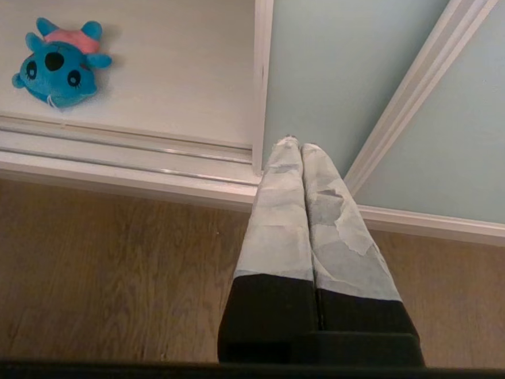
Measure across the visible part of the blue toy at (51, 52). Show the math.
Real span ≈ 13.8 cm
Opposite edges: (26, 39), (93, 74)
Apparent span = √((93 - 26)² + (74 - 39)²) = 76 px
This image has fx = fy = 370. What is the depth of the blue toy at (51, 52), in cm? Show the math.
Distance from the camera = focal length · real span / apparent span = 370 · 13.8 / 76 = 67.2 cm
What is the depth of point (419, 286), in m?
0.67
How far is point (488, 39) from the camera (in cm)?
29.1
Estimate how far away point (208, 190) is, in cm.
65.0
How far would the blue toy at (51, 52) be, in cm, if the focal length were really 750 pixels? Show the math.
Distance from the camera = focal length · real span / apparent span = 750 · 13.8 / 76 = 136.2 cm
